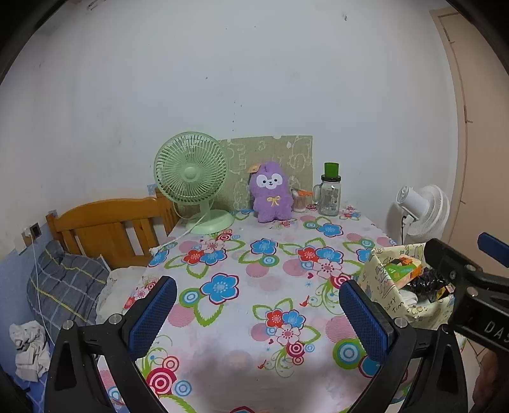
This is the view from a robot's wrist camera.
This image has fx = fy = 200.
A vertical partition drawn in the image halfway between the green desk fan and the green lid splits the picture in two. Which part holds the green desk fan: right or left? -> left
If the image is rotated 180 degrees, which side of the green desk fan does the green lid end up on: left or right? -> left
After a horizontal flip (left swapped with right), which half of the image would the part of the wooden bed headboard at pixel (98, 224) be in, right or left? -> right
